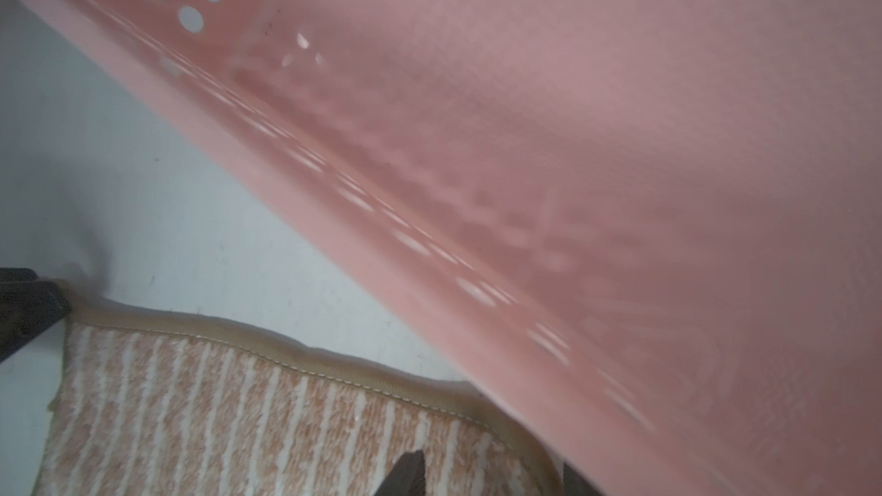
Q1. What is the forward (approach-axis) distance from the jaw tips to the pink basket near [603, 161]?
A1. 6.5 cm.

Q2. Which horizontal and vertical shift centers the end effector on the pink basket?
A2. Right: 5.0 cm, then up: 6.5 cm.

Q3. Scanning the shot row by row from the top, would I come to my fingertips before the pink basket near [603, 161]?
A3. No.

